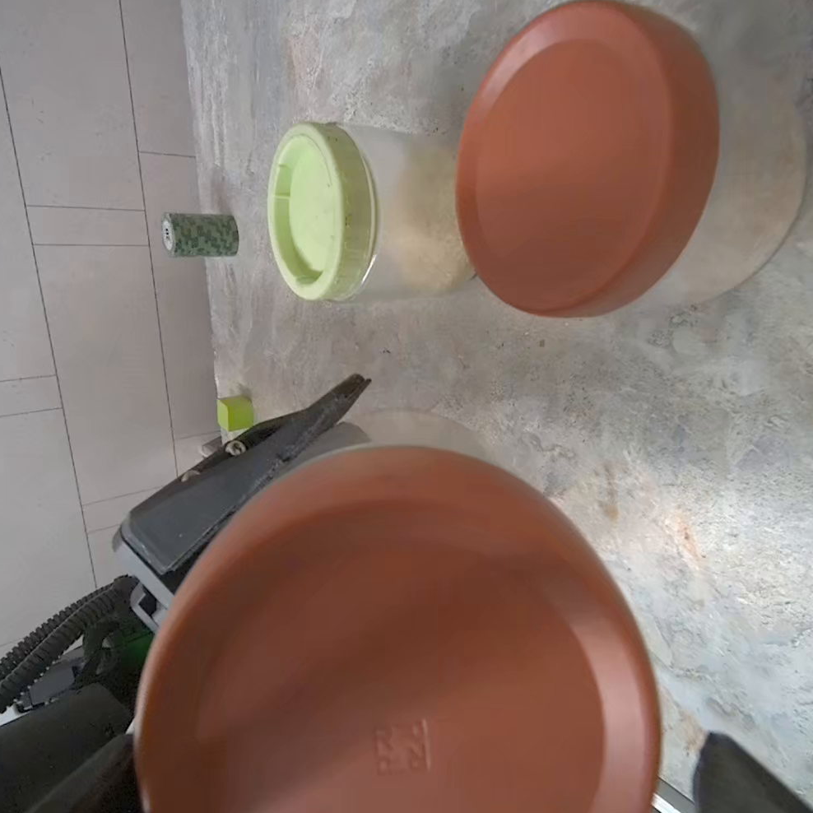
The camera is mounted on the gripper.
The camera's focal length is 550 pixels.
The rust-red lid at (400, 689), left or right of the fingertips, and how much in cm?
left 0.3
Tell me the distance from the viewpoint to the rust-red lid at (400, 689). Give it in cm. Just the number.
8.6
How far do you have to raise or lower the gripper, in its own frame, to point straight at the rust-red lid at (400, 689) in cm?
up 1.7
